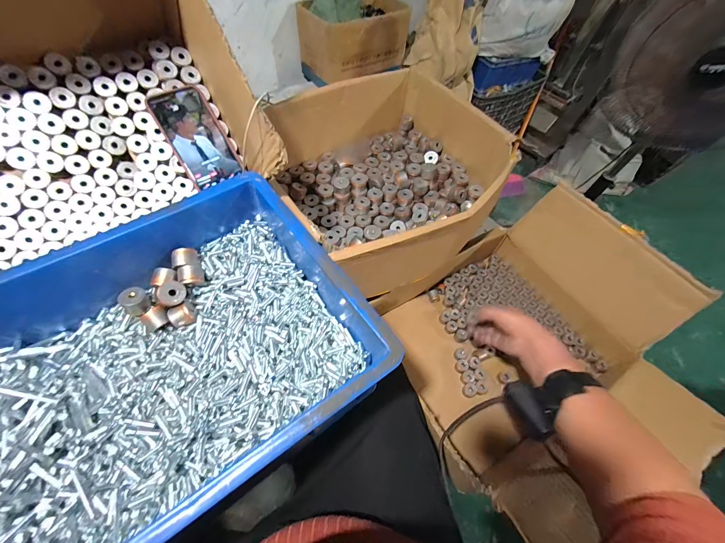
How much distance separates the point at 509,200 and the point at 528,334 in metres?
1.66

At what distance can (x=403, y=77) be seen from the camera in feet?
2.35

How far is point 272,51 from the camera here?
3.680 ft

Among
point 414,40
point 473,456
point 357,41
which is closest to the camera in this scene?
point 473,456

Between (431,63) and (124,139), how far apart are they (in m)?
1.17

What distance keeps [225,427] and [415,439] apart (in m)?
0.25

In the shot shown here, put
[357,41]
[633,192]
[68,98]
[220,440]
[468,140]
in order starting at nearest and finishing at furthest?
1. [220,440]
2. [68,98]
3. [468,140]
4. [357,41]
5. [633,192]

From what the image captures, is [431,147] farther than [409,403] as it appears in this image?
Yes

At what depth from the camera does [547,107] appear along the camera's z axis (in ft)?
6.03

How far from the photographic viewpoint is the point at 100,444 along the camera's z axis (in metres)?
0.29

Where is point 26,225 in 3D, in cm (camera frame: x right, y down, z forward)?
(-45.2, -6.2, 41.3)

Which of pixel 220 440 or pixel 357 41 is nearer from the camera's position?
pixel 220 440

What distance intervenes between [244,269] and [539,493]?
510mm

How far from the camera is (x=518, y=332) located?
0.48 metres

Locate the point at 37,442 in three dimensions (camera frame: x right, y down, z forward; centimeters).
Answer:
(-29.8, 15.7, 28.1)

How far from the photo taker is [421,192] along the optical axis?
698 millimetres

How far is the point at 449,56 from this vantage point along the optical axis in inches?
49.44

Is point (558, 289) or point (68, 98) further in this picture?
point (558, 289)

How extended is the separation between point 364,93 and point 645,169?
2.23m

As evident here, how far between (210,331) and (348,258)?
19.4 cm

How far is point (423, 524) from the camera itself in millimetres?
388

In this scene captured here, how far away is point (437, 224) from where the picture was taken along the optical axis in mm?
463

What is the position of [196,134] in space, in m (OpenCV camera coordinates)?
(-0.252, -0.207, 0.465)
